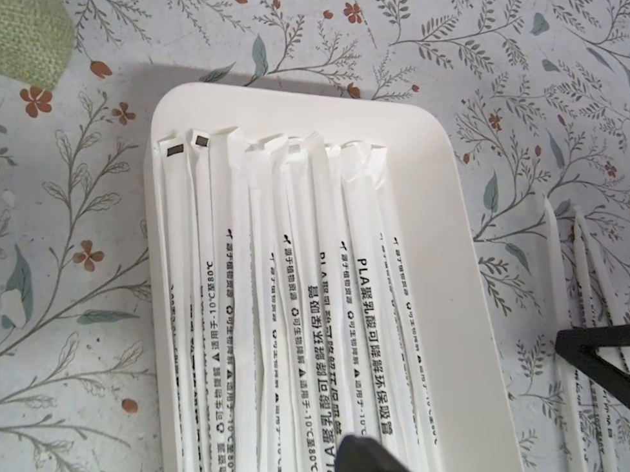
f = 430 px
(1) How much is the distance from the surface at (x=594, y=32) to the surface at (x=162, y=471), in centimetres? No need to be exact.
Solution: ~55 centimetres
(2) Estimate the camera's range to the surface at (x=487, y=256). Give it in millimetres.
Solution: ~356 millimetres
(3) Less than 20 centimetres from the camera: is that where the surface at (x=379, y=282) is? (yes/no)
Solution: no
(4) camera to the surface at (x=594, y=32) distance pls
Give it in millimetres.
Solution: ~523 millimetres
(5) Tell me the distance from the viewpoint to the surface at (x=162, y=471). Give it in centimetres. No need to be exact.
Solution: ~19 centimetres
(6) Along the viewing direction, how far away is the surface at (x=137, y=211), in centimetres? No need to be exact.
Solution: ~21 centimetres
